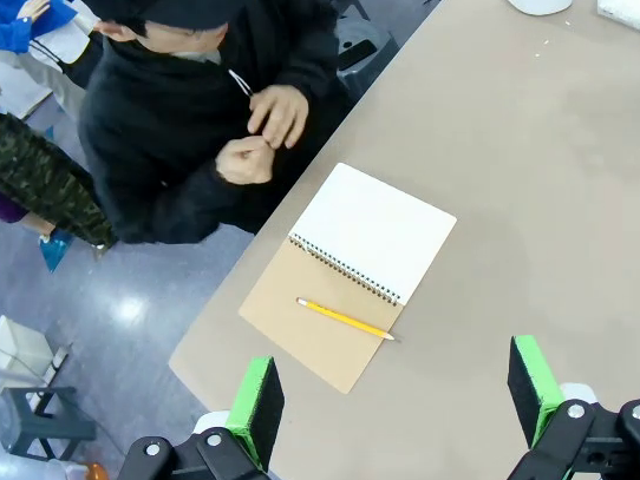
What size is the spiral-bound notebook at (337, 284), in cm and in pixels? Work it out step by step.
Physical size ≈ 27.7 cm
Edge pixels: (292, 354), (399, 191)
Apparent size = √((399 - 292)² + (354 - 191)²) = 195 px
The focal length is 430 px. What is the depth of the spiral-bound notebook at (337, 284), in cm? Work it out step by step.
Depth = focal length × physical size / apparent size = 430 × 27.7 / 195 = 61.1 cm
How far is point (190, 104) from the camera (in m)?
0.570
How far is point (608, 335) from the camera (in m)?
0.461
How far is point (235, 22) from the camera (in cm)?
56.3
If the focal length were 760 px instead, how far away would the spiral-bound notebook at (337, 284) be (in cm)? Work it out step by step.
Depth = focal length × physical size / apparent size = 760 × 27.7 / 195 = 108.0 cm
